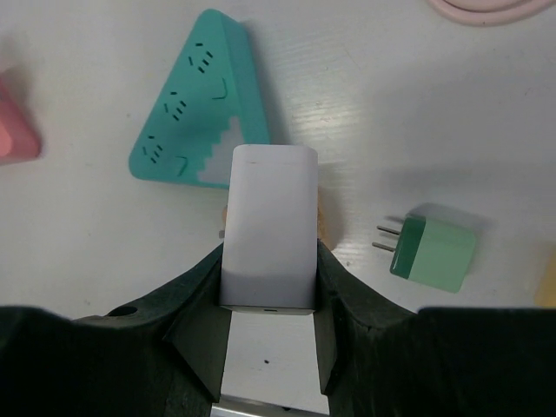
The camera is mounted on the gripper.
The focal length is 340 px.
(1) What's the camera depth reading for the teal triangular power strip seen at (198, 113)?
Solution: 25.3cm
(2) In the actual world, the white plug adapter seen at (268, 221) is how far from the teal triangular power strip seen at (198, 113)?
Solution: 16.7cm
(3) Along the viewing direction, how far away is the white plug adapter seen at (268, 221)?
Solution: 11.5cm
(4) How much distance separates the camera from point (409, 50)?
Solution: 22.7cm
